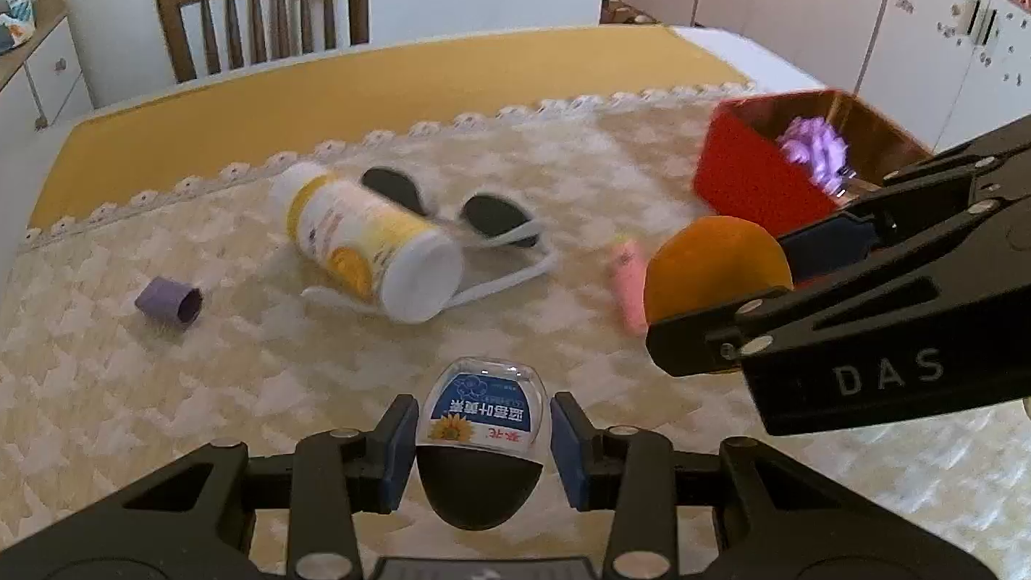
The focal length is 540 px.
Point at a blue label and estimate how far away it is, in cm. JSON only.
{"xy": [478, 397], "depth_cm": 14.8}
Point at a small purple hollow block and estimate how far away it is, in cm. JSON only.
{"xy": [169, 300], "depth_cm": 23.8}
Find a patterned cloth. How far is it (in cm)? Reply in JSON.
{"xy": [88, 397], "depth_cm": 20.9}
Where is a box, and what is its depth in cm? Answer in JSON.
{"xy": [743, 175], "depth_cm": 29.5}
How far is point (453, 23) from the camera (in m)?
1.175
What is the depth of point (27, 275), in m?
0.264
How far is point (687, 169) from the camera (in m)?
0.361
